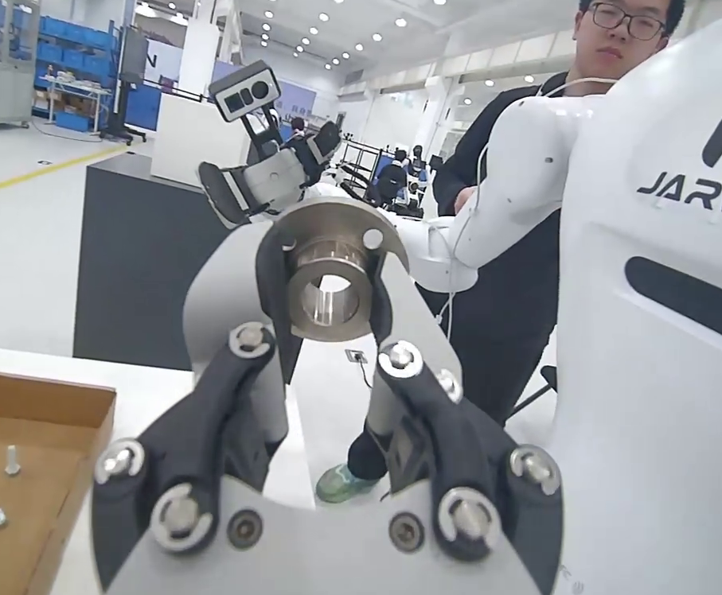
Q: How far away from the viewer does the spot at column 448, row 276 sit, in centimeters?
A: 64.0 centimeters
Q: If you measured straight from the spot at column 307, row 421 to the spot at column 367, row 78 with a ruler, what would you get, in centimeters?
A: 648.3 centimeters
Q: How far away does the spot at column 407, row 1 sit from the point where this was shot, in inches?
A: 228.3 inches
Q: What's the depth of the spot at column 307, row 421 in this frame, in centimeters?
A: 172.3 centimeters
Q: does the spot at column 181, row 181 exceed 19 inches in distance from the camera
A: yes
